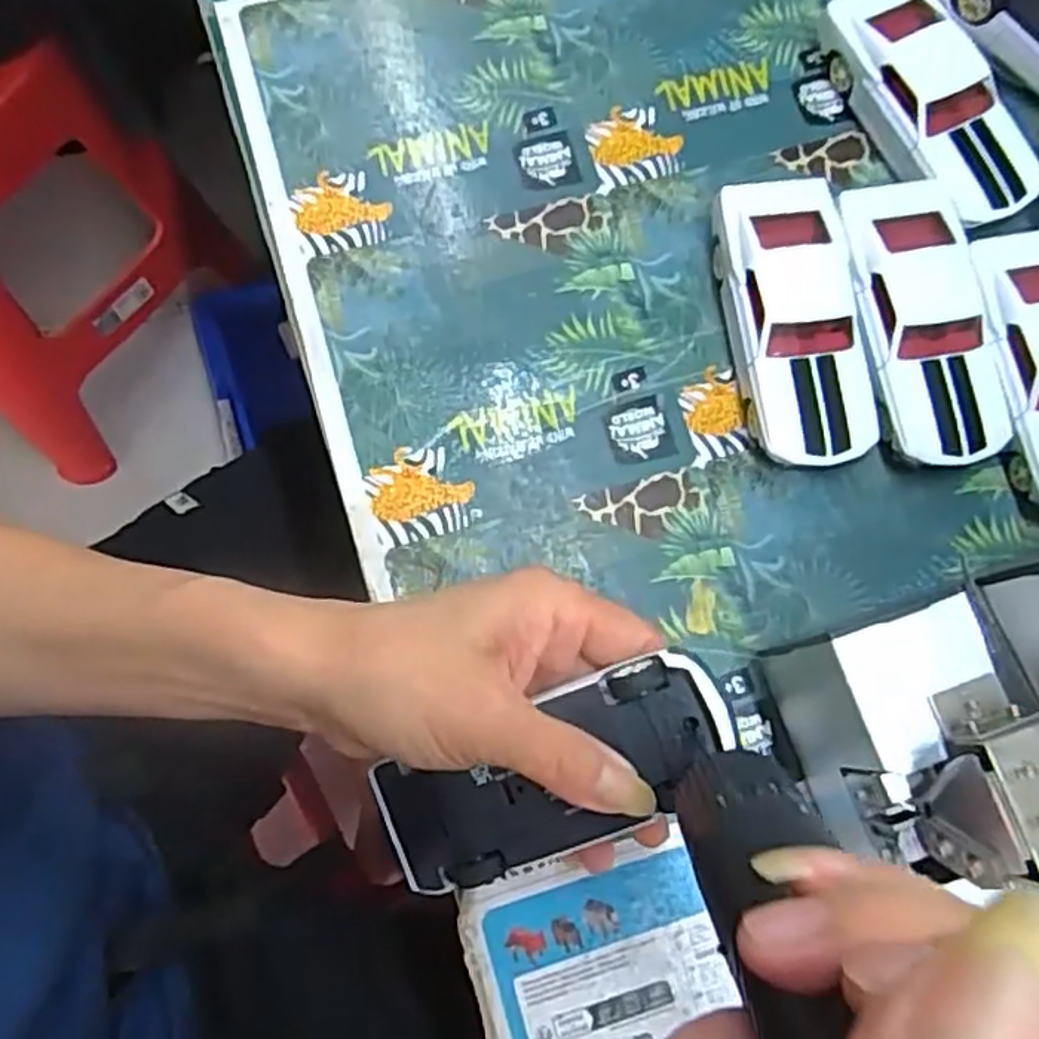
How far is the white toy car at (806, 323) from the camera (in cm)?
38.4
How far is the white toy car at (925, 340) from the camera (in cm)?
38.9
